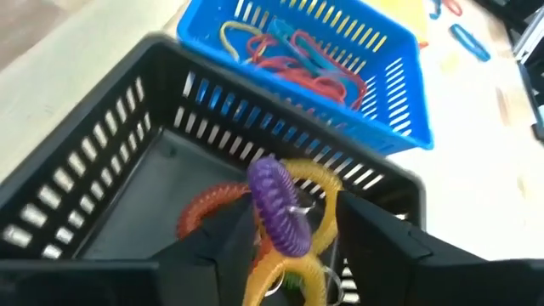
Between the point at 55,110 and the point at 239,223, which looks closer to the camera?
the point at 239,223

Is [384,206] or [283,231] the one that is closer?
[283,231]

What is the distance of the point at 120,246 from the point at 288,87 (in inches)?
4.28

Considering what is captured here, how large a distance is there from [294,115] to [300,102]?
0.011 meters

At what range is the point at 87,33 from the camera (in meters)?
0.167

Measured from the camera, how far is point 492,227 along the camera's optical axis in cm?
24.4

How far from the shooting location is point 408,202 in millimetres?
145

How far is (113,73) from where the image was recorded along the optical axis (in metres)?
0.105

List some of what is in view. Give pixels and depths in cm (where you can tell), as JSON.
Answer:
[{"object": "blue basket", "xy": [399, 110], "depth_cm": 19.0}, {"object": "purple band", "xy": [279, 204]}, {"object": "black basket", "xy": [102, 170], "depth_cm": 11.8}]

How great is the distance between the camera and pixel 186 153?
0.519 ft

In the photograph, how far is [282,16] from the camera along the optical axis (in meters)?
0.213

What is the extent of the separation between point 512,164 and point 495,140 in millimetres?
31

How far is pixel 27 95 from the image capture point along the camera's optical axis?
0.455 ft

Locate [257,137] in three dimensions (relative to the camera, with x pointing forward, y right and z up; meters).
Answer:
(0.148, -0.009, 0.010)

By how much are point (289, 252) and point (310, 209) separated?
62 millimetres

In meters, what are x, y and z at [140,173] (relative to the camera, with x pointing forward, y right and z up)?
(0.143, -0.070, -0.010)

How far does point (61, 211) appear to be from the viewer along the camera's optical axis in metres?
0.102

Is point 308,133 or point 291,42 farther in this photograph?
point 291,42
